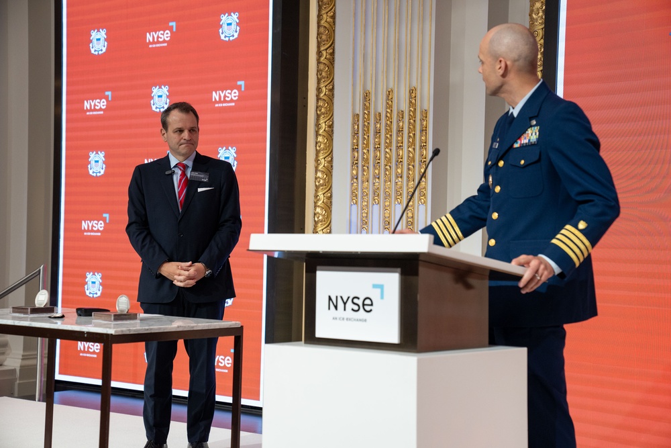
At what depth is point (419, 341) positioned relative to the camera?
138cm

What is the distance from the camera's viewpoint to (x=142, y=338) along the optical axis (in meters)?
2.59

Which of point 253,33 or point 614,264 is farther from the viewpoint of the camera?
point 253,33

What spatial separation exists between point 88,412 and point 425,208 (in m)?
2.46

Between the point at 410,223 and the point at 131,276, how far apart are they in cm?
226

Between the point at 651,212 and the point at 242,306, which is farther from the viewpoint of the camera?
the point at 242,306

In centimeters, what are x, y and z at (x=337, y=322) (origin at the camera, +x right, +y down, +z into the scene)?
(0, 20, 150)

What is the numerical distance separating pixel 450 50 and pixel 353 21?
68cm

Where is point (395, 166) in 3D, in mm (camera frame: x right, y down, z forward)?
(370, -351, 4445)

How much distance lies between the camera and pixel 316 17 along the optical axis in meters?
4.79

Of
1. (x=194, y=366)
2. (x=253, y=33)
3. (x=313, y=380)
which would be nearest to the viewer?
(x=313, y=380)

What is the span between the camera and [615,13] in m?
3.67

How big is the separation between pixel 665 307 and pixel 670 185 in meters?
0.60

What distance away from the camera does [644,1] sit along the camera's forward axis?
360cm

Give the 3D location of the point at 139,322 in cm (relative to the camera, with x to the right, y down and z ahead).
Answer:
(-77, 38, 283)

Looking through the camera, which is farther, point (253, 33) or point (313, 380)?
point (253, 33)

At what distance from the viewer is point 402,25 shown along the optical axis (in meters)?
4.50

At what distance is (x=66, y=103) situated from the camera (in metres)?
5.82

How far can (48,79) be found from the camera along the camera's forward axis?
5.92 metres

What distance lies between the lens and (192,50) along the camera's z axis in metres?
5.20

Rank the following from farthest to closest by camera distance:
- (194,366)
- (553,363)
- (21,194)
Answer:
1. (21,194)
2. (194,366)
3. (553,363)

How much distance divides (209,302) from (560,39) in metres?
2.26

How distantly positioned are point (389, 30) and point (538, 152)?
113 inches
